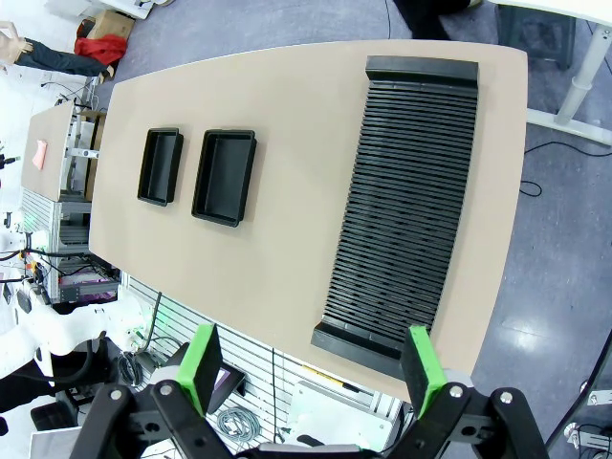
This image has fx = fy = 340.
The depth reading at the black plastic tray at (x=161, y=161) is 82.2 centimetres.
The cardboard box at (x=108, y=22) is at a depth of 236.2 centimetres.
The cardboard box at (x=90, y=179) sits 199.8 centimetres from the camera.
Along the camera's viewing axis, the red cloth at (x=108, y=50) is 244.9 centimetres out.
